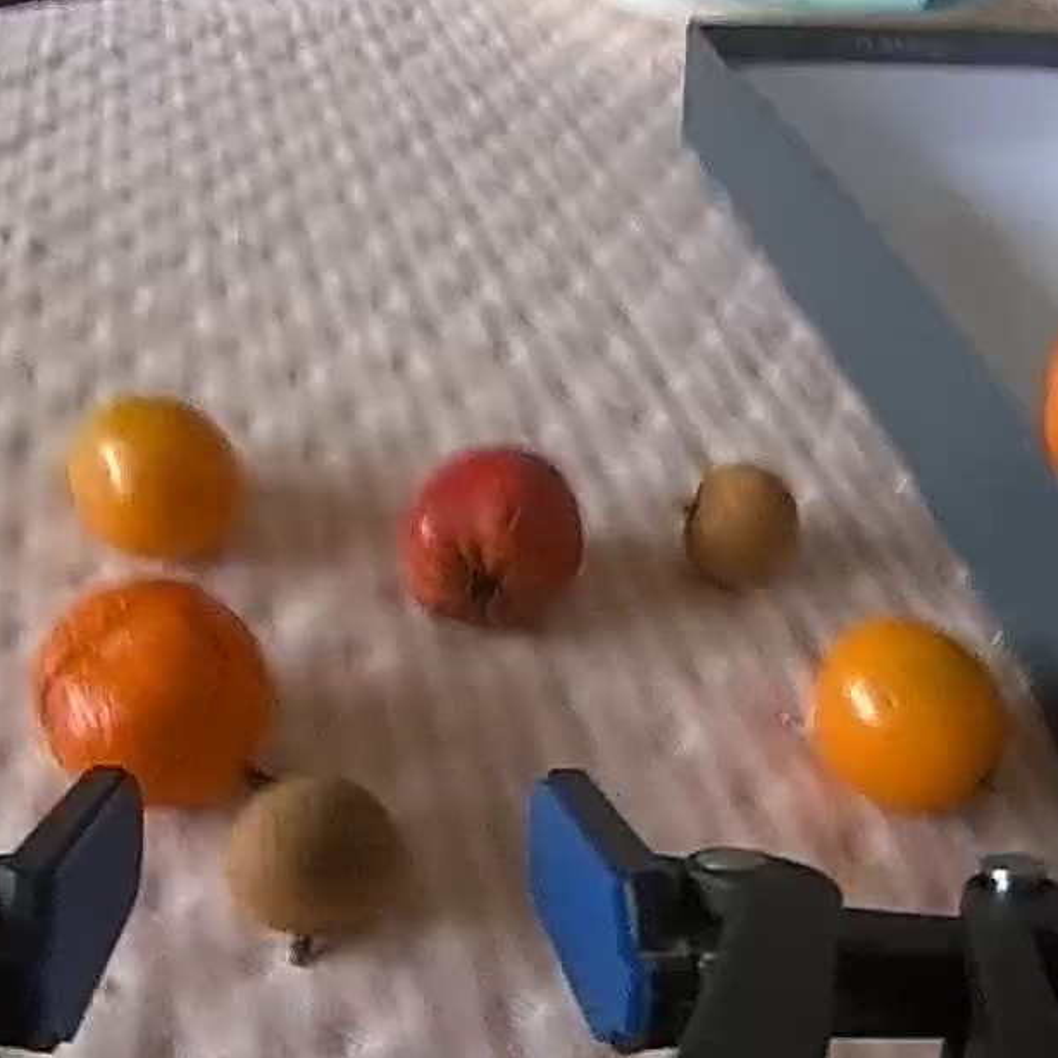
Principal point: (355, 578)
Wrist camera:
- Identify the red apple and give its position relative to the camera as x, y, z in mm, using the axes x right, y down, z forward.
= (28, 7, 228)
